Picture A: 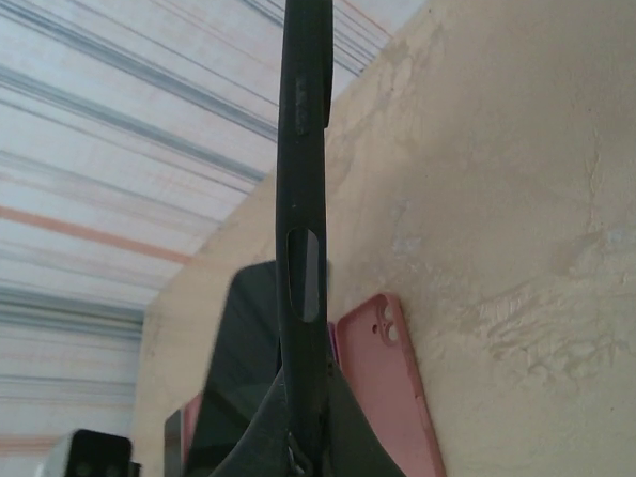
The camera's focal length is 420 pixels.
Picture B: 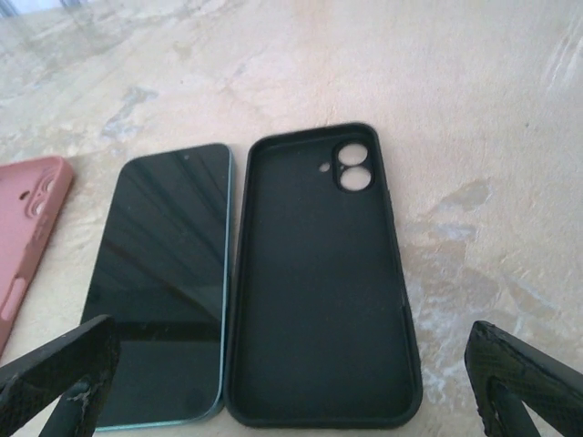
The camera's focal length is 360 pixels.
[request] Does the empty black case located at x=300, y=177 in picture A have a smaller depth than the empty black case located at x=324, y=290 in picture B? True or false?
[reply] True.
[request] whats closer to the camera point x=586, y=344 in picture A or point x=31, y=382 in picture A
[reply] Point x=586, y=344 in picture A.
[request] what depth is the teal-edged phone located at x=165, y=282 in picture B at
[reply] 172 mm.
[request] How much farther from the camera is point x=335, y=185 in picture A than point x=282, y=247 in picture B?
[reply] 284 mm.
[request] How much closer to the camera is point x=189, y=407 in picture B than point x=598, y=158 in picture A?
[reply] 113 mm.
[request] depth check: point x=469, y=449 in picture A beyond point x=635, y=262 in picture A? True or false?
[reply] True.
